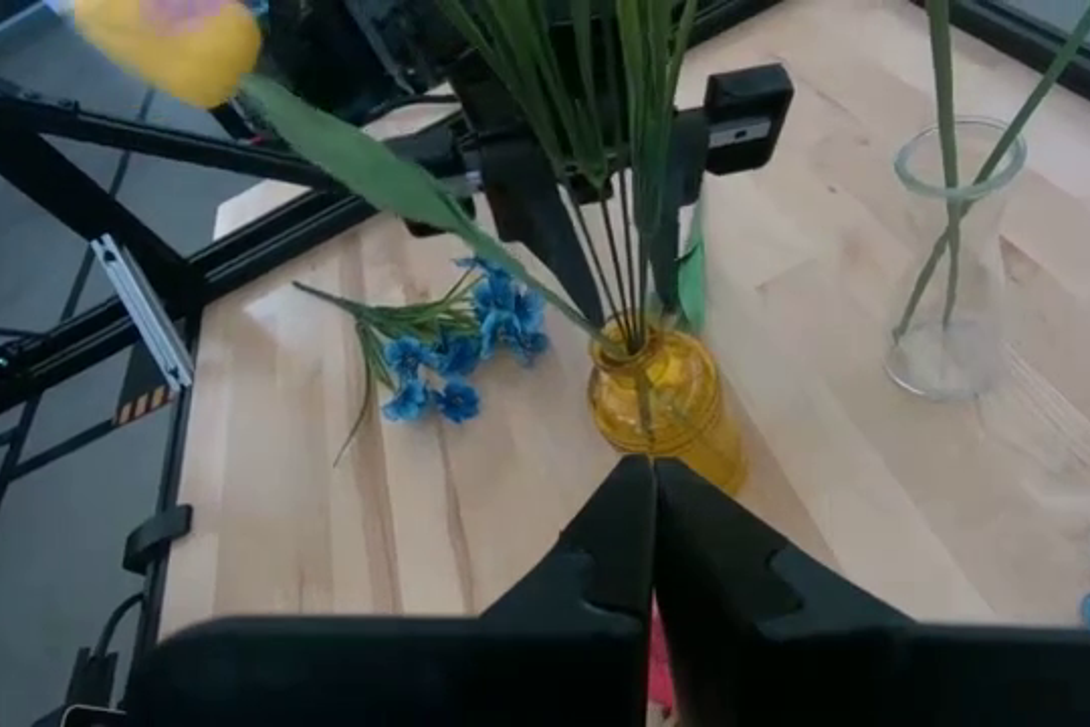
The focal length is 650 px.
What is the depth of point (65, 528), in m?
1.885
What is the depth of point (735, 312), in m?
0.430
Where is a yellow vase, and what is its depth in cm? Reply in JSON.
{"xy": [669, 370], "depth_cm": 29.4}
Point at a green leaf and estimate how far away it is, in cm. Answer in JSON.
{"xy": [693, 291], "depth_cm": 44.4}
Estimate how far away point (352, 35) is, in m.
2.426
